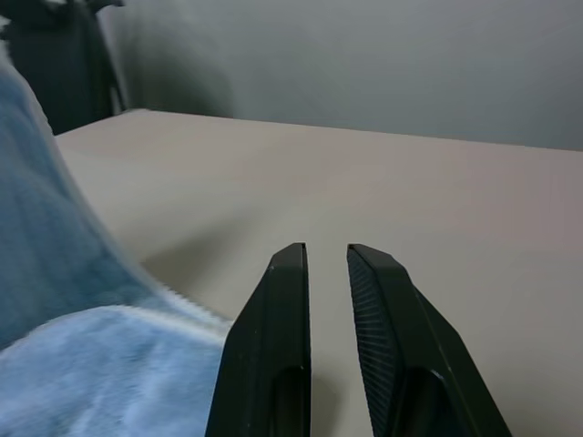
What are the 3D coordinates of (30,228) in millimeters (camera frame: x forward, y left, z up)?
(181, 131, -5)

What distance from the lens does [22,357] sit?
0.17 meters

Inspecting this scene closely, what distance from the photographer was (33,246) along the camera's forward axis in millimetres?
184

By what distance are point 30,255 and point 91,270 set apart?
0.103 ft

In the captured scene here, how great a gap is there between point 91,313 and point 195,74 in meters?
0.73

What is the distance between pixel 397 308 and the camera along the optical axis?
67 millimetres

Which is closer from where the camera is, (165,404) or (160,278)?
(165,404)

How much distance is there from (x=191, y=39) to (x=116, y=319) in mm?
764

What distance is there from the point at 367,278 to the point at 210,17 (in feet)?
2.76

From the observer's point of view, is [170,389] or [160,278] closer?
[170,389]

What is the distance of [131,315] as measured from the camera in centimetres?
18.2

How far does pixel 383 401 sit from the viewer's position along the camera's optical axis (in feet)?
0.21

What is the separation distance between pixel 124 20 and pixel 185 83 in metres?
0.20

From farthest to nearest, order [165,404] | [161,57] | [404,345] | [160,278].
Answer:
1. [161,57]
2. [160,278]
3. [165,404]
4. [404,345]

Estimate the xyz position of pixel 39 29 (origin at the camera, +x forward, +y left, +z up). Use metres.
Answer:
(0.784, 0.546, 0.417)

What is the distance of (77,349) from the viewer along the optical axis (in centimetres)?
16.6

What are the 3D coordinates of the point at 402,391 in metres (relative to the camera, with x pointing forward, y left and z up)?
(0.060, -0.019, -0.029)

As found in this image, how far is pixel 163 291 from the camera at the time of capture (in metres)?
0.21

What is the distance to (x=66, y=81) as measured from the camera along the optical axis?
80.5 cm

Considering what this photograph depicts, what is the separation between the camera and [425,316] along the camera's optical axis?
66 mm

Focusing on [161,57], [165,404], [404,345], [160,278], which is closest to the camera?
[404,345]

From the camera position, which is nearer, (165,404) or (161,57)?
(165,404)

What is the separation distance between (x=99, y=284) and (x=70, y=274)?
0.053ft
